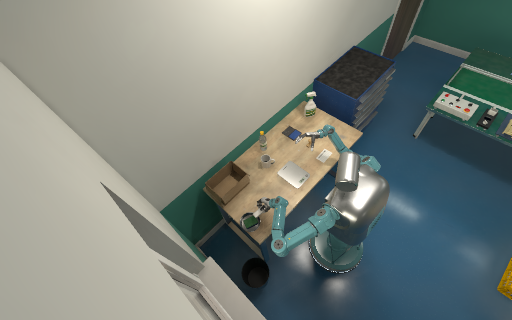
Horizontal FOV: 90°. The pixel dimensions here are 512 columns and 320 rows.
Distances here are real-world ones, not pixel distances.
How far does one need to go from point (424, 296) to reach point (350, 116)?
66.14 inches

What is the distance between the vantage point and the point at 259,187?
2.024m

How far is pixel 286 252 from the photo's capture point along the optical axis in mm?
1437

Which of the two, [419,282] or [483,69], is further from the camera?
[483,69]

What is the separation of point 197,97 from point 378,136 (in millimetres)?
2491

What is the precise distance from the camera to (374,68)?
7.983ft

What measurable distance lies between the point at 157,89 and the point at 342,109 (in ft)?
5.665

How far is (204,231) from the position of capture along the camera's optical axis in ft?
8.278

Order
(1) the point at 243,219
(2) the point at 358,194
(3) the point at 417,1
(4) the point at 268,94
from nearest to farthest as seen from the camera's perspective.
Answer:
(2) the point at 358,194
(1) the point at 243,219
(4) the point at 268,94
(3) the point at 417,1

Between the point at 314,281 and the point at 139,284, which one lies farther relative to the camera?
the point at 314,281

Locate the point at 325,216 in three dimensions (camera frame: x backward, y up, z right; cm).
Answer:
(-141.6, -31.3, 38.5)

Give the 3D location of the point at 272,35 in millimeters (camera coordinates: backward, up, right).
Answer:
(-1674, 816, 108)

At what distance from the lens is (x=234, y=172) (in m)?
2.121

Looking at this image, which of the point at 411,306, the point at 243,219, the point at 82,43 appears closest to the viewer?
the point at 82,43

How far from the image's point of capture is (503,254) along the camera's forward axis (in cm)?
229.9

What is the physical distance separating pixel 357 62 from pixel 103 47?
225.1 centimetres

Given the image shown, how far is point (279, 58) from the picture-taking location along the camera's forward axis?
1.863 meters

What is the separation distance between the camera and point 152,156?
1.500 meters

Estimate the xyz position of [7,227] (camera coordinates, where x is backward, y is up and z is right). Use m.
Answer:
(-0.184, -0.049, -0.179)

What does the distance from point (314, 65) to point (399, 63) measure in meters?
2.367

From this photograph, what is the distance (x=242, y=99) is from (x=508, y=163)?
3045mm

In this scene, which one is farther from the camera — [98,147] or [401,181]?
[401,181]

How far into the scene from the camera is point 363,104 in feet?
7.740
